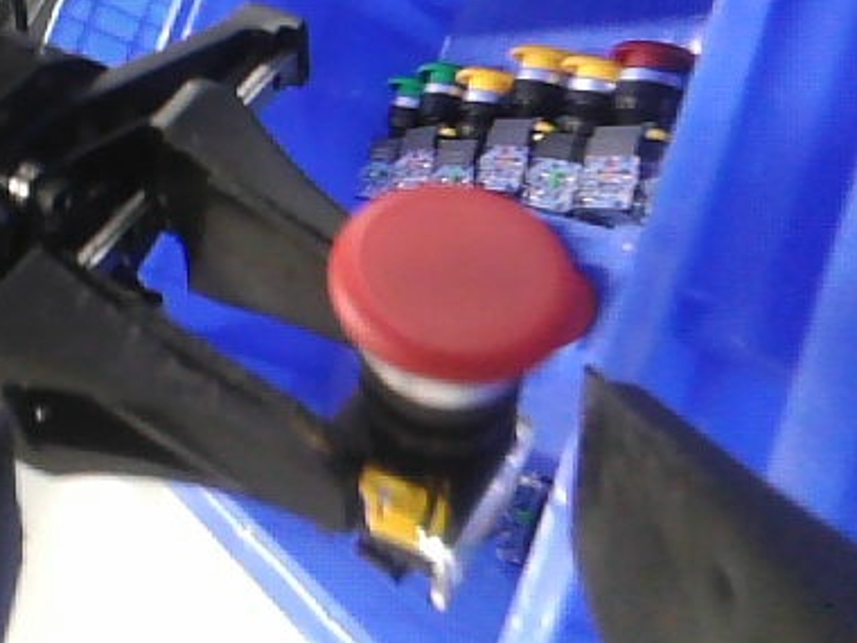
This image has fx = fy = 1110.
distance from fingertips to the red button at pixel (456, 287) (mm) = 62
